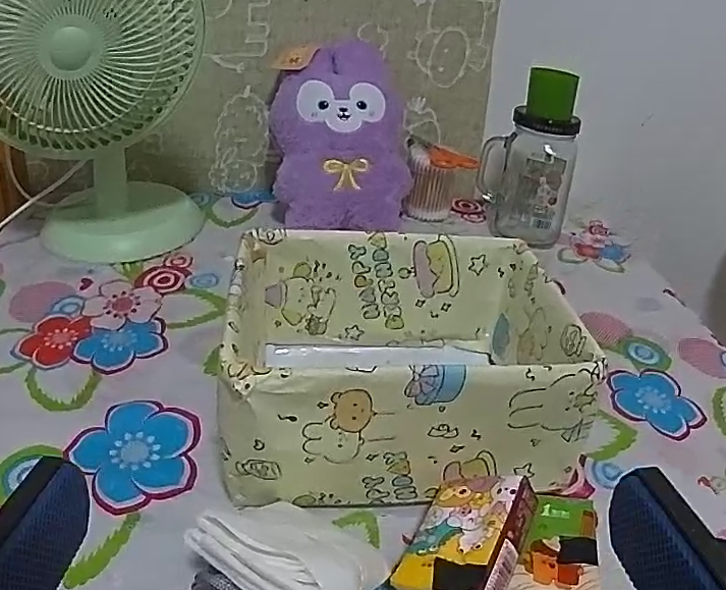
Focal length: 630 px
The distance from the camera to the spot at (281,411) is 28.4 centimeters.
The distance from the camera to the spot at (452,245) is 42.4 centimeters.
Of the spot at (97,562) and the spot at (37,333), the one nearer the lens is the spot at (97,562).
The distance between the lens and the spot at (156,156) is 70.2 centimeters.
